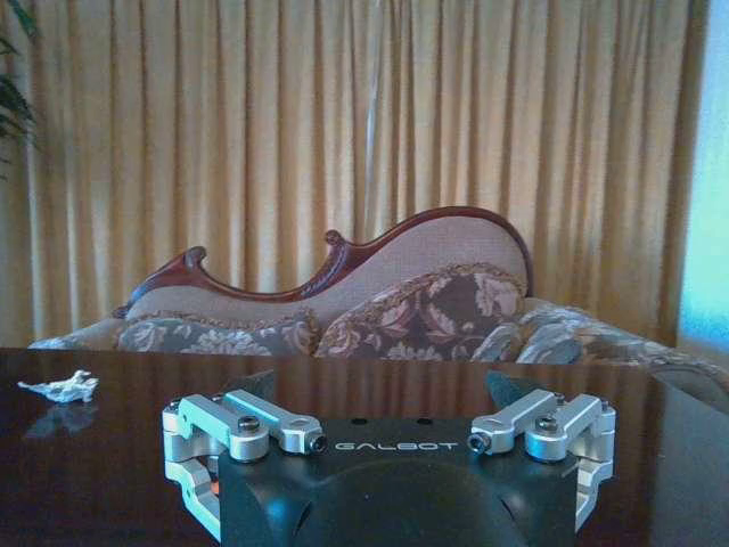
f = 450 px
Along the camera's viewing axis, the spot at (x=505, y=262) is 5.7 feet out.
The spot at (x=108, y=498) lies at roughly 1.0 feet from the camera.
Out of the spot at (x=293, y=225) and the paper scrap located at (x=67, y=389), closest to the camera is the paper scrap located at (x=67, y=389).
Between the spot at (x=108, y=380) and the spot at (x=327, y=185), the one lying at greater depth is the spot at (x=327, y=185).
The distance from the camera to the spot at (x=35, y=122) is 7.3 feet.
